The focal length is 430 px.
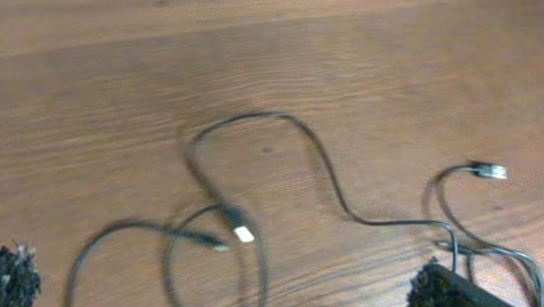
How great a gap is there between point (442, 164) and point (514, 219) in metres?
0.091

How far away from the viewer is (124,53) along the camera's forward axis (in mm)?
365

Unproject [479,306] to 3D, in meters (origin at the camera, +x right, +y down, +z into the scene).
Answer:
(0.036, 0.027, 0.081)

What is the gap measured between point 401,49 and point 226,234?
0.928 feet

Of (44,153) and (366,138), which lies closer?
(44,153)

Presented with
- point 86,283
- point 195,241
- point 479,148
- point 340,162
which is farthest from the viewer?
point 479,148

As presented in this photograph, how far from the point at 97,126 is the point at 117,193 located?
57mm

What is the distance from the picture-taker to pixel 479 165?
1.516 feet

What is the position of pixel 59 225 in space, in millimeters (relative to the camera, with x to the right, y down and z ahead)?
(-157, 53, 306)

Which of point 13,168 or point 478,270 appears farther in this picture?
point 478,270

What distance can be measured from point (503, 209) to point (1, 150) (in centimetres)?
46.1

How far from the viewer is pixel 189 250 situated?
0.334 meters

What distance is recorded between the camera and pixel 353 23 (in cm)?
46.8

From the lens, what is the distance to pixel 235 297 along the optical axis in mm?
335

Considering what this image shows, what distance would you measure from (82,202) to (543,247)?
437mm

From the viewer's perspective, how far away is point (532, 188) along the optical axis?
478 mm

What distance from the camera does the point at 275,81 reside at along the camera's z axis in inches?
16.13

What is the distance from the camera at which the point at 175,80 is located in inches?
14.73

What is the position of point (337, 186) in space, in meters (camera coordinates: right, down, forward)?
(0.058, 0.029, 0.397)

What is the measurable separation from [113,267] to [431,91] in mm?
362

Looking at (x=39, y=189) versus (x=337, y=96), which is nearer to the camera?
(x=39, y=189)

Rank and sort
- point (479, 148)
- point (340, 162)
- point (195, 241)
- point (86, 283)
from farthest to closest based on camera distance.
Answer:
1. point (479, 148)
2. point (340, 162)
3. point (195, 241)
4. point (86, 283)

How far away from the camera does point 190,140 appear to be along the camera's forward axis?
362mm
